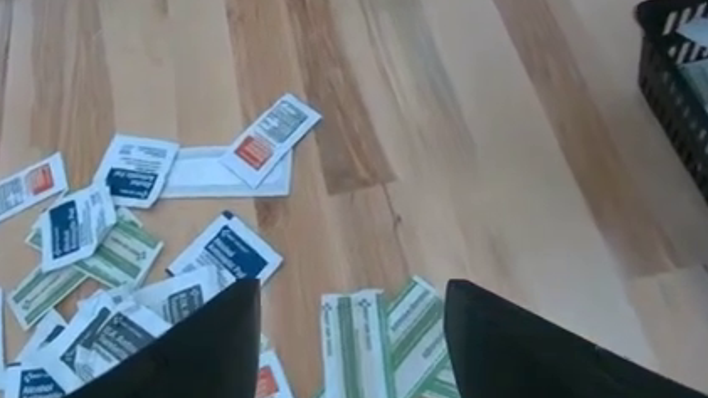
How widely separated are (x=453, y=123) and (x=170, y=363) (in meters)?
0.280

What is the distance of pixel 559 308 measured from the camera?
276 mm

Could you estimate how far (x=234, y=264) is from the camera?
0.304 metres

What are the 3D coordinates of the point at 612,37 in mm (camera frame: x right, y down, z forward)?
(152, -96, 339)

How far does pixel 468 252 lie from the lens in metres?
0.293

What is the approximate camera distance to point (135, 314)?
28.1 centimetres

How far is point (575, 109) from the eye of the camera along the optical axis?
32.2cm

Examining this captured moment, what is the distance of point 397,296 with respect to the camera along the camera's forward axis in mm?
287

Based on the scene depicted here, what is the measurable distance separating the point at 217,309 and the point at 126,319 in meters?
0.221

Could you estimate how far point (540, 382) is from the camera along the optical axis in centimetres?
7.4

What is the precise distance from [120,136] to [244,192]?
0.103 m

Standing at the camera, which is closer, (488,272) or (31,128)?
(488,272)

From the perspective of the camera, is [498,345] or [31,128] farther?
[31,128]

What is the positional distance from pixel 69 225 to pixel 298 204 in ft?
0.478

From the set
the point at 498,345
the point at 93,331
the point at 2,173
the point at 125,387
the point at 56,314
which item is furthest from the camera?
the point at 2,173

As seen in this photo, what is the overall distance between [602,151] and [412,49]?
12.8cm

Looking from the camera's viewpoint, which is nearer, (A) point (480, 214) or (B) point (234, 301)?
(B) point (234, 301)

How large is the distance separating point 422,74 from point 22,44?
0.311m

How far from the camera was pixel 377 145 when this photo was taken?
327mm

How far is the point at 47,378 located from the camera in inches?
10.74

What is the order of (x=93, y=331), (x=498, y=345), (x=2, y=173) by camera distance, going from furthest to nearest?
1. (x=2, y=173)
2. (x=93, y=331)
3. (x=498, y=345)

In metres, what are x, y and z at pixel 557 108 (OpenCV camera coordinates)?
(0.115, -0.052, 0.323)

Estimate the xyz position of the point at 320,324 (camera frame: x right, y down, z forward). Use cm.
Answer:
(-1.8, 6.6, 28.5)
